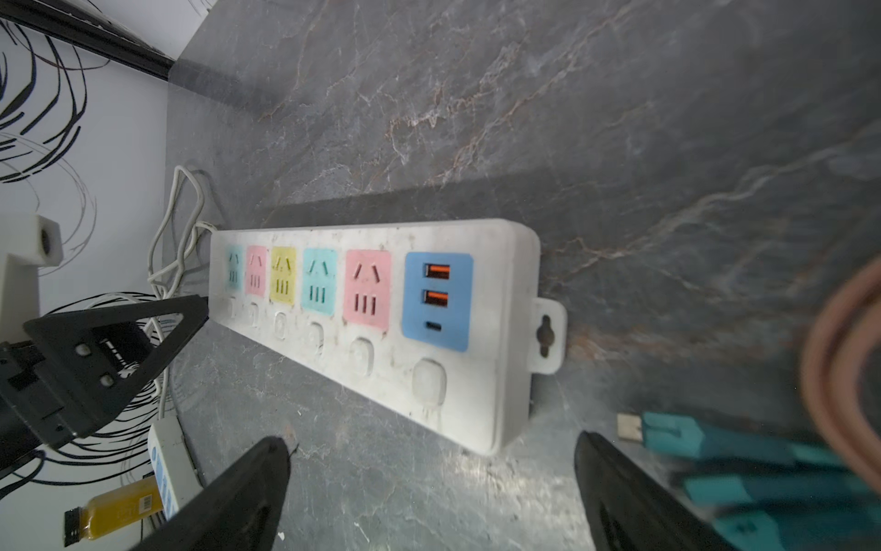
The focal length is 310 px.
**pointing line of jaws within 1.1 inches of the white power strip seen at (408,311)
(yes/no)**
yes

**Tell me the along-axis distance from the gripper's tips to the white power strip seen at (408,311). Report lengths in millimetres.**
Estimated 48 millimetres.

